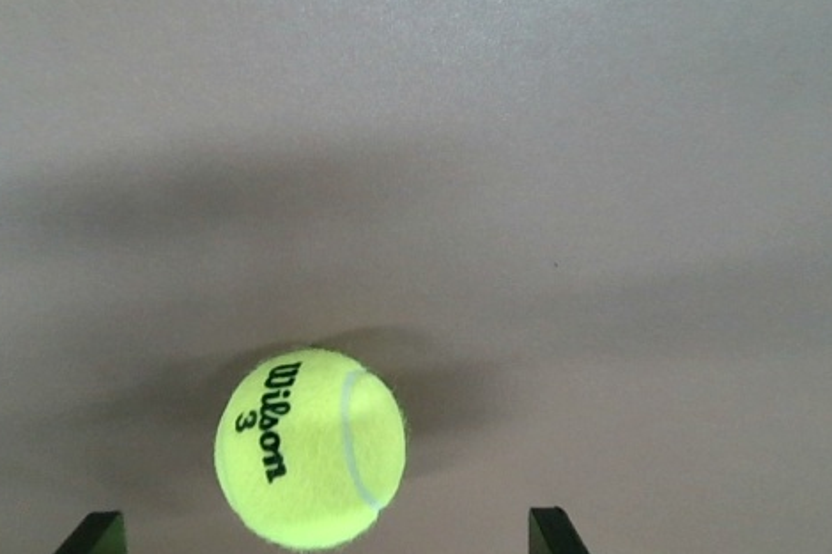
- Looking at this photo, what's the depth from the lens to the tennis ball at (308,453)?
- Estimated at 0.221 meters.
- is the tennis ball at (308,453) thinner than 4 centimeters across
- no
